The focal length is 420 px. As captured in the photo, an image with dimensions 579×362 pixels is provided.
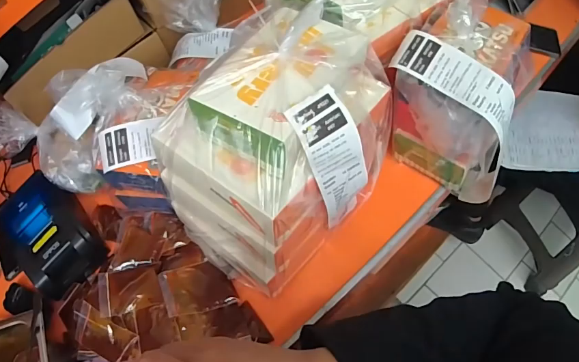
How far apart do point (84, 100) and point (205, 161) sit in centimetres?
23.0

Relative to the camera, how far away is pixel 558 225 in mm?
1285

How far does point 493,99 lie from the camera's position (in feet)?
1.354

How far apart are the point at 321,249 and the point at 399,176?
5.76 inches

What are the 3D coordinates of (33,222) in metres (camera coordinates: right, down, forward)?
(-0.387, 0.057, 0.548)

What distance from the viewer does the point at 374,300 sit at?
1.157 m

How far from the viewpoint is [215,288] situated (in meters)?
0.536

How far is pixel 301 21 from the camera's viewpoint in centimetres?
42.4

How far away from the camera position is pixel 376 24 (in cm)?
49.8

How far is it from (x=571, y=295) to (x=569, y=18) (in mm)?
947

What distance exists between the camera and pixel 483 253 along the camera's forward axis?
128.7cm

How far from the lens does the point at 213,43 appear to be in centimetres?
63.2

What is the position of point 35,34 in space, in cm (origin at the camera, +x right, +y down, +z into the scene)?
(-38.7, -22.8, 52.7)

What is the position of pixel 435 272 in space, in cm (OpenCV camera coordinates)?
(46.9, 29.1, 126.8)

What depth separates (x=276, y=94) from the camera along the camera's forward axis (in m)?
0.383
